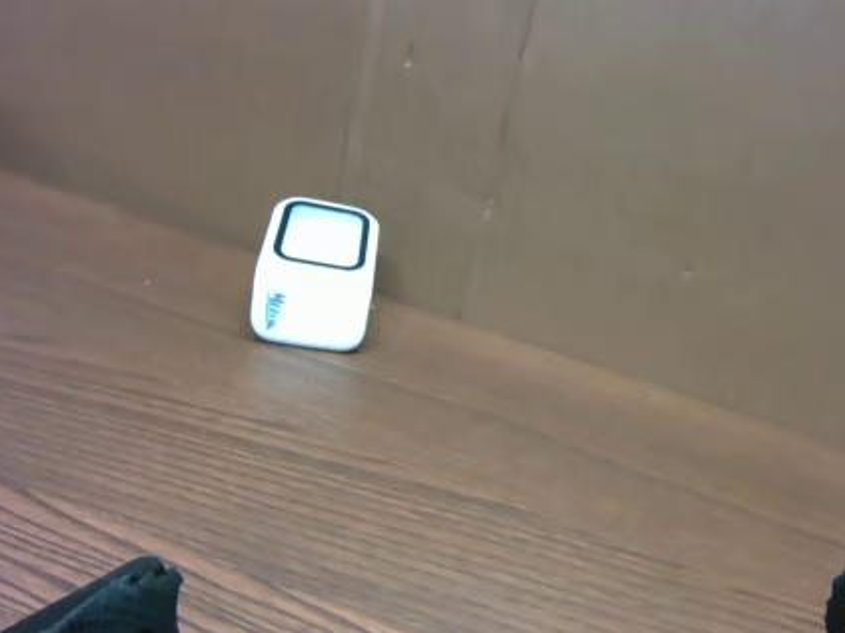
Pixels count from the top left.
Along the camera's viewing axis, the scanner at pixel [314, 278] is 51 cm out.
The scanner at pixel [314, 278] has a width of 9 cm.
